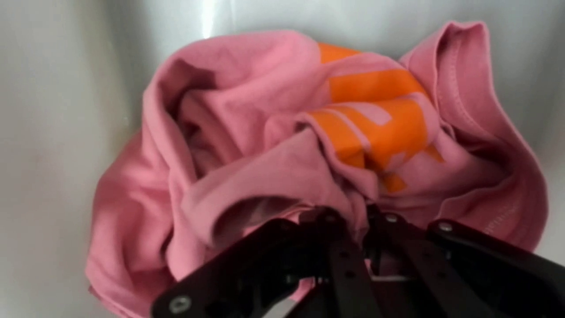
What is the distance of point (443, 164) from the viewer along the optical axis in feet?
0.468

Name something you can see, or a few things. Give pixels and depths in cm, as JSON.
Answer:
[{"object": "pink cloth", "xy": [291, 163], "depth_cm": 13.0}]

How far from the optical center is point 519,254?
0.105 metres

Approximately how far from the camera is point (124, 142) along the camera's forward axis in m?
0.185

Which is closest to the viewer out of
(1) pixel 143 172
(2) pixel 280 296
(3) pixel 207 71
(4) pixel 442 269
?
(4) pixel 442 269

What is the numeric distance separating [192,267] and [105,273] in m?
0.041

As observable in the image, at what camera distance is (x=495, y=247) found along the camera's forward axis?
108 mm

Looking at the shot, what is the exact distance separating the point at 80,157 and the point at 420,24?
0.564 ft

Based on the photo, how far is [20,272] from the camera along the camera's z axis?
0.140m

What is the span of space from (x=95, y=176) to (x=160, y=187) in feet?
0.118

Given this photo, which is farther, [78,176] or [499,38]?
[78,176]

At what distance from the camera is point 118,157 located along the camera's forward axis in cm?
17.7

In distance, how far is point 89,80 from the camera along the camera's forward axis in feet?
0.524

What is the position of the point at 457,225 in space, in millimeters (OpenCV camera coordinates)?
(65, 24, 120)

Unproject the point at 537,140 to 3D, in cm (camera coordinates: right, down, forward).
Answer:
(11.8, -1.0, 15.0)

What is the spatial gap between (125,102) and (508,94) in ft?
0.624

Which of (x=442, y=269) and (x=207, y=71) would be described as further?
(x=207, y=71)

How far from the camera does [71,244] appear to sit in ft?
0.536
